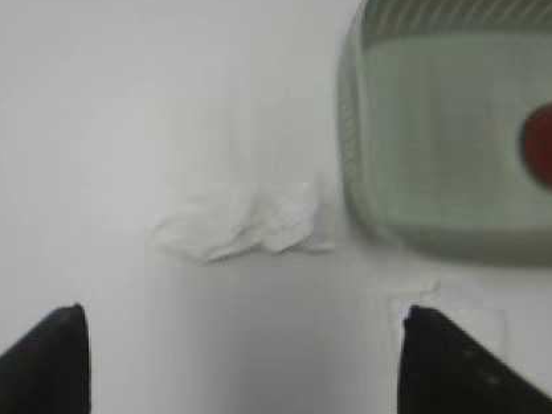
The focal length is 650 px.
Input: How long would a straight line from the basket located at x=362, y=150 to pixel x=249, y=360 be? Round it.
Output: About 14 cm, straight-line.
Input: How long would a straight line from pixel x=502, y=326 to pixel x=311, y=246 be? Round it.
Output: About 12 cm, straight-line.
Input: How long would a straight line from pixel x=547, y=298 to pixel x=148, y=143 be? Round it.
Output: About 25 cm, straight-line.
Input: How long would a straight line from pixel x=258, y=242 to pixel x=448, y=70 be? Round it.
Output: About 15 cm, straight-line.
Input: depth of the basket located at x=362, y=150
Round it.
Output: 39 cm from the camera.
Input: How far is pixel x=249, y=360 from me, looking through this camera? Round it.
Output: It's about 38 cm away.
